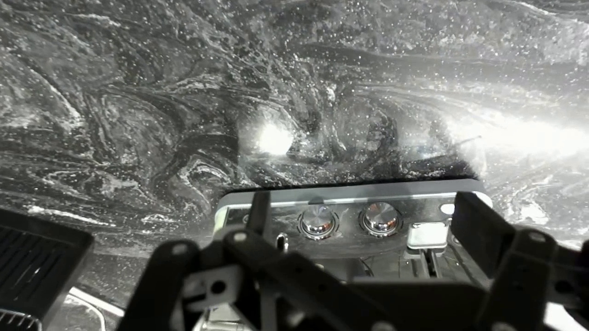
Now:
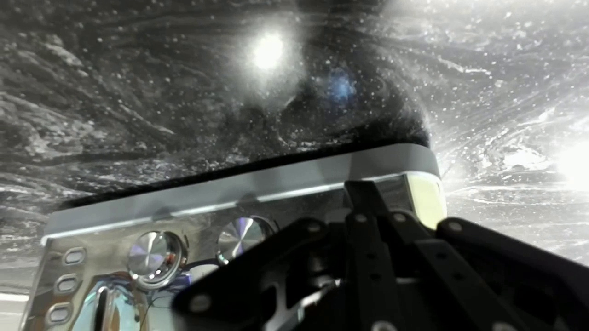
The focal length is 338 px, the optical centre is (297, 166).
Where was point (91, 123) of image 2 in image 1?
[307, 133]
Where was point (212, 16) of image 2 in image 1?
[409, 90]
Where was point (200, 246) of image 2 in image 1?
[347, 219]
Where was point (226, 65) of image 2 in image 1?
[399, 115]
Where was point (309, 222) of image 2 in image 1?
on the gripper
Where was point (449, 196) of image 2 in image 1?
hidden
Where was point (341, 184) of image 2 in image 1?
[435, 196]
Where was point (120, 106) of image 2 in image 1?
[331, 126]
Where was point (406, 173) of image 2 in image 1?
[475, 193]
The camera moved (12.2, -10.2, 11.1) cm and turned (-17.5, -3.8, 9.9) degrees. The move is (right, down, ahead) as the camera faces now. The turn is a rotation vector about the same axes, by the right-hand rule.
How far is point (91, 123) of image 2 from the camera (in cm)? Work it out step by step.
Same point in image 1: (307, 133)
Lens distortion: small
Without the rotation = (307, 133) rotated by (17.5, 3.8, -9.9) degrees = (316, 19)
Parallax in x = 316 − 91 = 225 px
Pixels from centre = 316 − 297 = 19 px
Depth = (focal length × move right − pixels from centre × move ahead) / parallax = (338 × 12.2 − 19 × 11.1) / 225 = (4123.6 − 210.9) / 225 = 3912.7 / 225 = 17.4 cm
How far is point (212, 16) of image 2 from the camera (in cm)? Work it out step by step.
Same point in image 1: (409, 90)
Lens distortion: small
Without the rotation = (409, 90) rotated by (17.5, 3.8, -9.9) degrees = (425, -59)
Parallax in x = 425 − 212 = 213 px
Pixels from centre = 425 − 297 = 128 px
Depth = (focal length × move right − pixels from centre × move ahead) / parallax = (338 × 12.2 − 128 × 11.1) / 213 = (4123.6 − 1420.8) / 213 = 2702.8 / 213 = 12.7 cm
